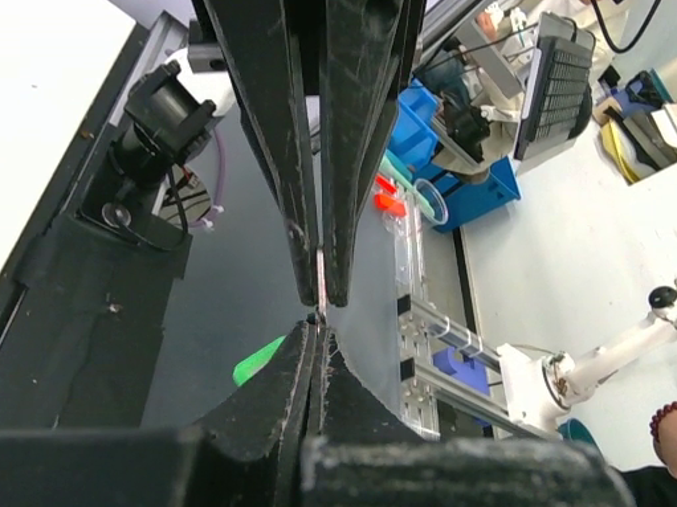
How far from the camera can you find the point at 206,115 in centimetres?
49.6

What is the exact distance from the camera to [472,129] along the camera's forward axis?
4.860 ft

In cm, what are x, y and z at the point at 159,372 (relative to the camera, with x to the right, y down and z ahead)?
(-17.7, 11.8, 50.8)

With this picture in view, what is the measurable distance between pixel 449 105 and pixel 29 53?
3.772 feet

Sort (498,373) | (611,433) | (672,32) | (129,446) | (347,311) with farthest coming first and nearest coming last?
(672,32) > (611,433) > (498,373) > (347,311) > (129,446)

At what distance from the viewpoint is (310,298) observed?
0.494 feet

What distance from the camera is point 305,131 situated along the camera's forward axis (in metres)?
0.136

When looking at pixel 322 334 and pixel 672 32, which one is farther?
pixel 672 32

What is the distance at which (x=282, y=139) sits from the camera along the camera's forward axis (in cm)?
13.4

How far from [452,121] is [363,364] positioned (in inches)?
37.26

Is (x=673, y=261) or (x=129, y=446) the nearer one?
(x=129, y=446)

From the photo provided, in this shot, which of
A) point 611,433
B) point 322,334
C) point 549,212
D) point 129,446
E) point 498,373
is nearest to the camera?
point 129,446

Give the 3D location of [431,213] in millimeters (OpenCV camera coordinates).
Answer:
(183, -78, 1036)

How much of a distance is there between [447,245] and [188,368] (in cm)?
251.3

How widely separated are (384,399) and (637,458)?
1.562 meters

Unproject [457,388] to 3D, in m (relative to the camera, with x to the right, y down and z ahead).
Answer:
(0.192, 0.218, 0.831)

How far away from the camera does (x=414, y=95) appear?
1152 mm

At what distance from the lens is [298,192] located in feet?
0.454

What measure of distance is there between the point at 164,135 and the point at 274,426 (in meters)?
0.474

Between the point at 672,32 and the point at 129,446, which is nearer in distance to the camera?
the point at 129,446

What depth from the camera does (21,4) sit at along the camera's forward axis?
0.593m

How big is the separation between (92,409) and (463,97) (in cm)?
136.0

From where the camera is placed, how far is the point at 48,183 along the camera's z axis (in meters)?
0.516
